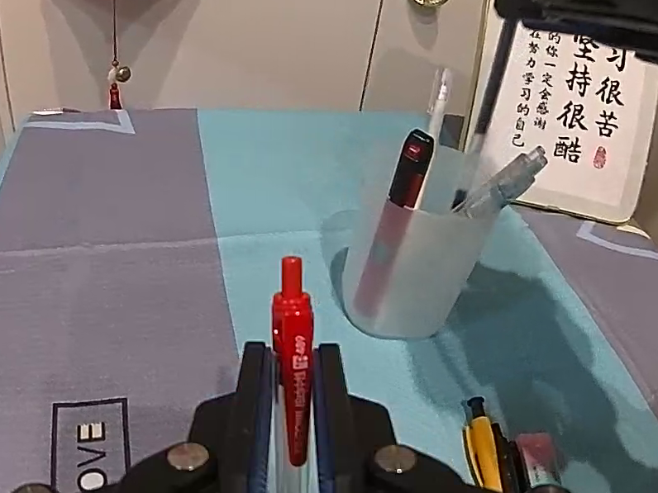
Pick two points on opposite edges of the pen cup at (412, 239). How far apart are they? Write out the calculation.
True size ≈ 11.5 cm
Endpoints: (369, 335), (454, 151)
Size in the image = sqrt((454 - 369)^2 + (335 - 151)^2) = 203 px
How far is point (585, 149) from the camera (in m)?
0.396
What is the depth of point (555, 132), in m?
0.394
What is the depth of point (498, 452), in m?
0.227
